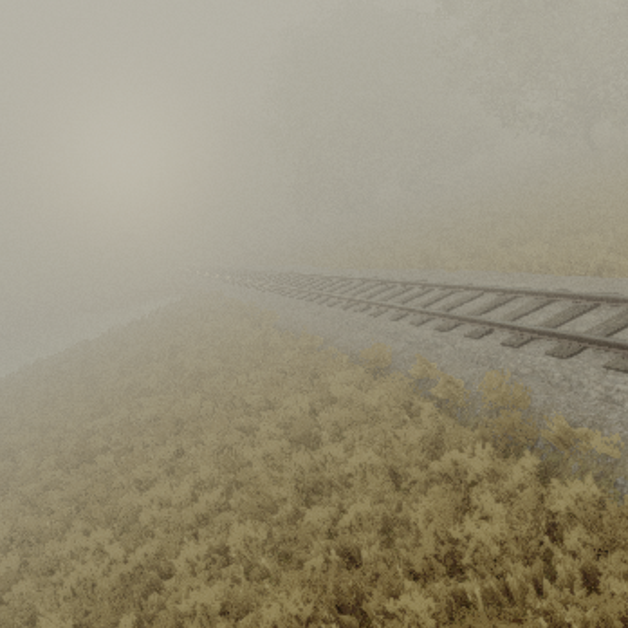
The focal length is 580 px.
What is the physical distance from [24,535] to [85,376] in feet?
54.7

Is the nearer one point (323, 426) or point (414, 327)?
point (323, 426)

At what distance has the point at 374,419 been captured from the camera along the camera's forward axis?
36.1ft

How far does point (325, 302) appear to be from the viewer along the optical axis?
21.4m

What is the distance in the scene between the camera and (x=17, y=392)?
95.6 ft

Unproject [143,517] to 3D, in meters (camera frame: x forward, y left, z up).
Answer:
(10.35, 3.06, -3.57)

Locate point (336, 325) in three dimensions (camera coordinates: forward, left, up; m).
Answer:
(18.13, -0.64, -0.31)

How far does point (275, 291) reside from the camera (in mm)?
28312

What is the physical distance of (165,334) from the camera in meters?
30.8

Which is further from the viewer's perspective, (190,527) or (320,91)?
(320,91)

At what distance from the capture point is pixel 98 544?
34.6ft

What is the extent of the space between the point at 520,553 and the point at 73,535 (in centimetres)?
777

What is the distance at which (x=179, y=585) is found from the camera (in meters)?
7.93

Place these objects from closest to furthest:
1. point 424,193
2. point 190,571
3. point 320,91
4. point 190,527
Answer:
point 190,571
point 190,527
point 320,91
point 424,193

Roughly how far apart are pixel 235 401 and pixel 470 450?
7511mm

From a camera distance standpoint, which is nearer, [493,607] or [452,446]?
[493,607]

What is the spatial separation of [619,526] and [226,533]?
5.36 meters

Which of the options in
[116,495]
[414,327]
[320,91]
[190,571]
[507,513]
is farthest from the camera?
[320,91]

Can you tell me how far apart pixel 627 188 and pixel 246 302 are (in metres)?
17.4

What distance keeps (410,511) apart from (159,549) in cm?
400

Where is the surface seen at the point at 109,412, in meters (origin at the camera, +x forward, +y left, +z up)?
(19.55, 7.04, -3.31)

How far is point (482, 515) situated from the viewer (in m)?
7.22
